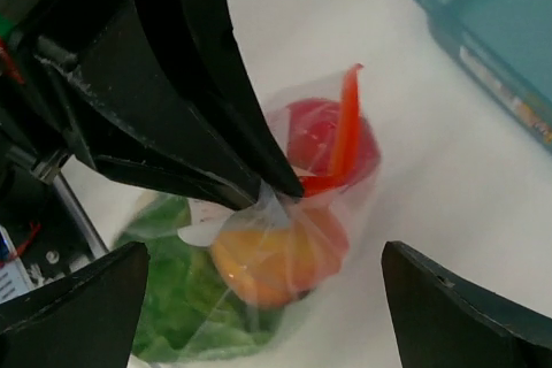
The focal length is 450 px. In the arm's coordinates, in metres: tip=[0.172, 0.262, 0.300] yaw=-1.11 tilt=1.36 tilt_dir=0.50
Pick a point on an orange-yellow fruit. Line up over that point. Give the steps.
Orange-yellow fruit: at (269, 254)
Going straight down, the gripper lands at: (294, 298)
Error right in the image ~ -0.008 m
Error up in the image ~ 0.014 m
Image right, in the arm's axes = (cos(yaw), sin(yaw)) = (cos(-1.11), sin(-1.11)) = (0.445, -0.896)
Image up, in the arm's axes = (-sin(yaw), cos(yaw)) = (0.896, 0.445)
Move = error right * image right + error up * image up = -0.008 * (0.445, -0.896) + 0.014 * (0.896, 0.445) = (0.009, 0.013) m
Goal = tip + move = (0.172, 0.262) + (0.009, 0.013) = (0.181, 0.275) m
Length of the move = sqrt(0.009**2 + 0.013**2) = 0.016 m
Lined up before moving (within 0.02 m)? 0.016 < 0.02, so yes
